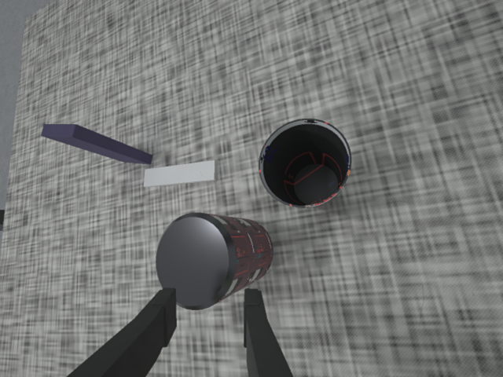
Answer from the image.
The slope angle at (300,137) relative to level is 85°.
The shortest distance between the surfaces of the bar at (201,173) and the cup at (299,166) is 4 in.
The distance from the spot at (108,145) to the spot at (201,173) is 5 in.
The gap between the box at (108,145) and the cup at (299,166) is 8 in.
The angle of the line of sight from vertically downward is 23°.
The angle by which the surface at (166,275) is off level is 0°.
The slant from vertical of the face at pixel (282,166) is 6°.
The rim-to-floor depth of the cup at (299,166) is 4 in.
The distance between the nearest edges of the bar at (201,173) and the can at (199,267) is 2 in.
